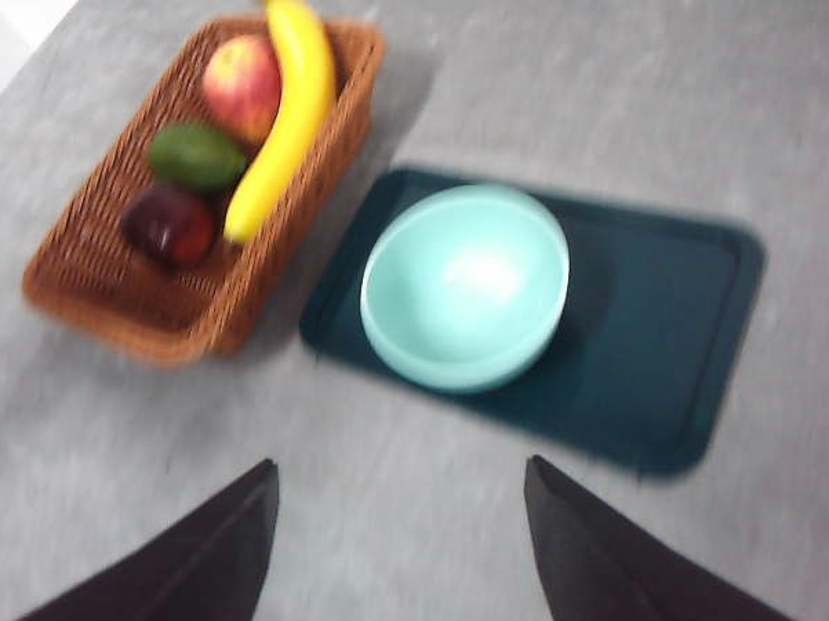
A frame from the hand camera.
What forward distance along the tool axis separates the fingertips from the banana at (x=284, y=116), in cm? Approximately 39.4 cm.
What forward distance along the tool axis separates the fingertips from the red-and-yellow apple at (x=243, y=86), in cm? Approximately 41.0 cm.
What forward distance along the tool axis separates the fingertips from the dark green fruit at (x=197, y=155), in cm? Approximately 38.7 cm.
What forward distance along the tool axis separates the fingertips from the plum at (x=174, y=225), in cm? Approximately 35.0 cm.
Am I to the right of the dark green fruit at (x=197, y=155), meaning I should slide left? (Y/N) Y.
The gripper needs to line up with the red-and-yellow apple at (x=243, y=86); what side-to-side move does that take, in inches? 4.7 in to the left.
